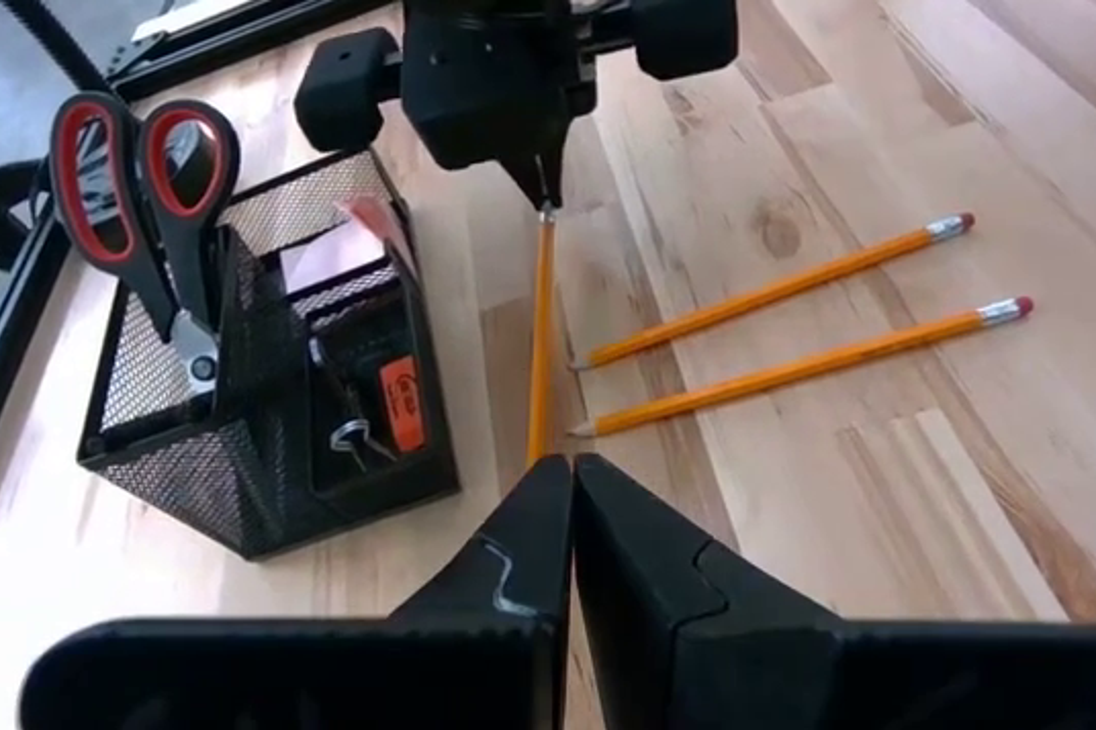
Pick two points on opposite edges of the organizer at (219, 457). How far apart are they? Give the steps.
Physical size ≈ 13.3 cm
Edges: (212, 243), (311, 540)
Size in pixels = sqrt((311 - 212)^2 + (540 - 243)^2) = 313 px
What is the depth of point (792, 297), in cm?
29.9
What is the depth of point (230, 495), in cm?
26.1
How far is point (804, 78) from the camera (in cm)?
37.9
